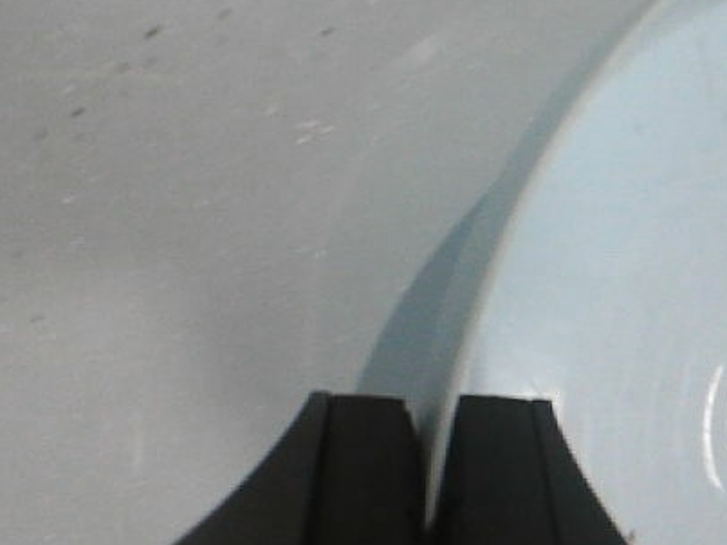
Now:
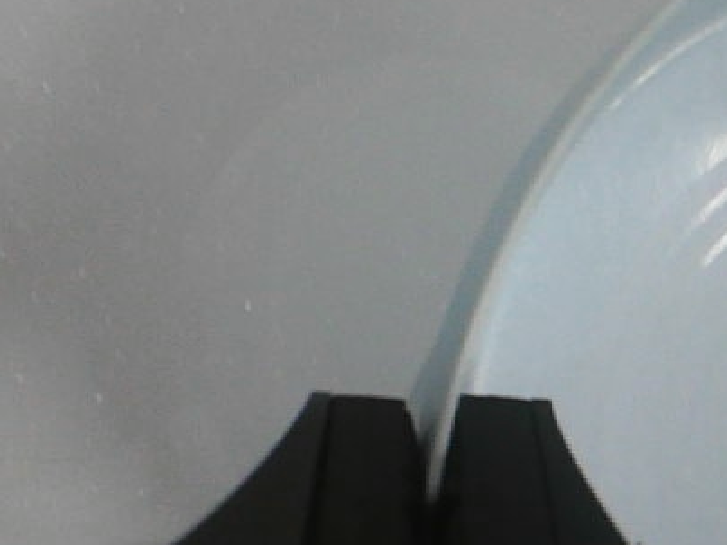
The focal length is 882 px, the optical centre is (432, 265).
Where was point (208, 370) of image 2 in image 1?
out of view
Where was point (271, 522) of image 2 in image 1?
on the gripper
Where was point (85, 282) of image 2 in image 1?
out of view
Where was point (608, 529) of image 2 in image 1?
on the gripper
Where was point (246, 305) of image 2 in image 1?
out of view
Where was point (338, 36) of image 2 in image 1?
out of view
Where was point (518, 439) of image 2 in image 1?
on the gripper
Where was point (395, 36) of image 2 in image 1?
out of view
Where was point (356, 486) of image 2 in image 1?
on the gripper
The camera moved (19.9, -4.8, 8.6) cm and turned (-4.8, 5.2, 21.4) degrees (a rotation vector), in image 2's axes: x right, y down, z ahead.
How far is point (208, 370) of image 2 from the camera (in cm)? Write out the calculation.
Same point in image 1: out of view, so can't triangulate
Estimated depth ~ 17.7 cm
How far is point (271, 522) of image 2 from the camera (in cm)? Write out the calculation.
Same point in image 1: it moves with the camera, so can't triangulate
Estimated depth ~ 8.4 cm
